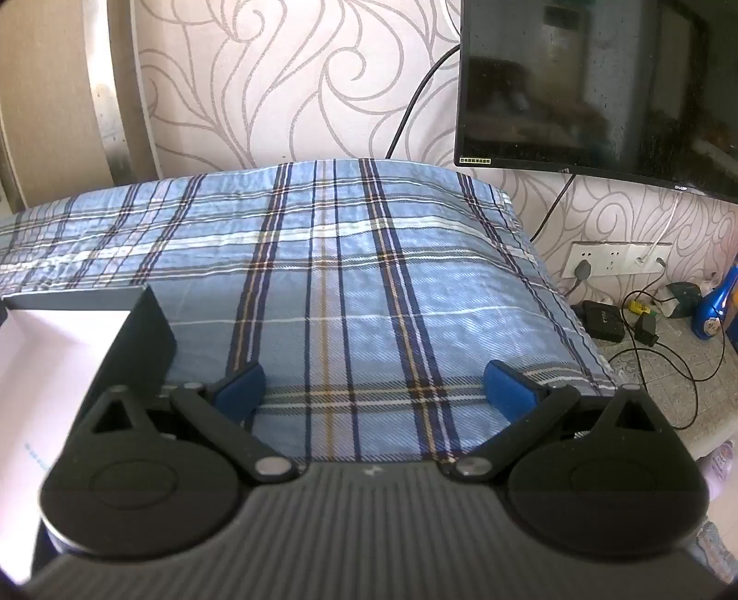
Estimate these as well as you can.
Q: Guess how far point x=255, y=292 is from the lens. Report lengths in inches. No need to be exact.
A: ~8 in
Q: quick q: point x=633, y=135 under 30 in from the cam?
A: yes
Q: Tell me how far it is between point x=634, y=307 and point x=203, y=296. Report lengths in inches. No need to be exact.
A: ~35 in
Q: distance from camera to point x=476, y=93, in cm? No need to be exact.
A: ~35 cm
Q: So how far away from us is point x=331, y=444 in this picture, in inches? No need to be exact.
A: ~5 in
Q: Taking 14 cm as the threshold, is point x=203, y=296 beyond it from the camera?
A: yes
